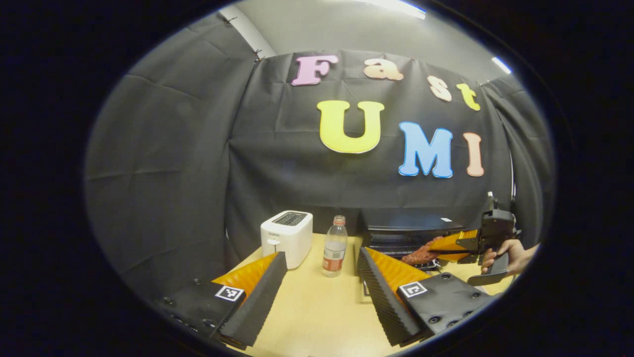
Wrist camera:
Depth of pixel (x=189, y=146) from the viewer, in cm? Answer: It's 51.8 cm away.
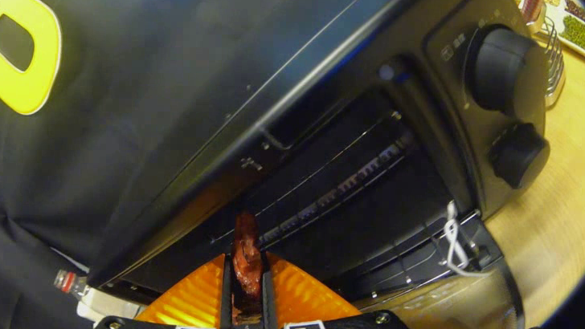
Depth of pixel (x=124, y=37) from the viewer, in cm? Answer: It's 32.4 cm away.
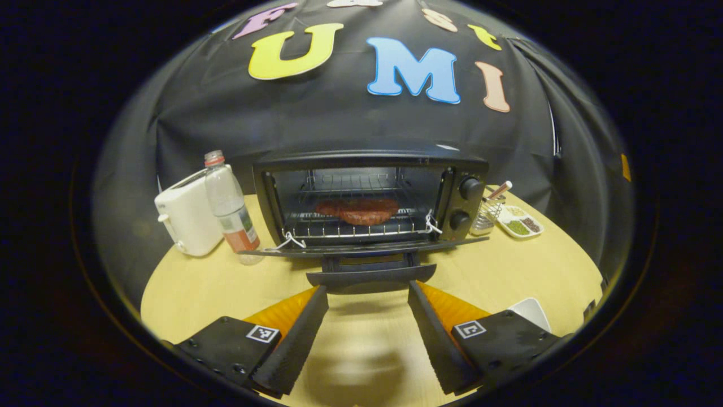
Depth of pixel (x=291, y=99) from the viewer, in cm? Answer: It's 45.6 cm away.
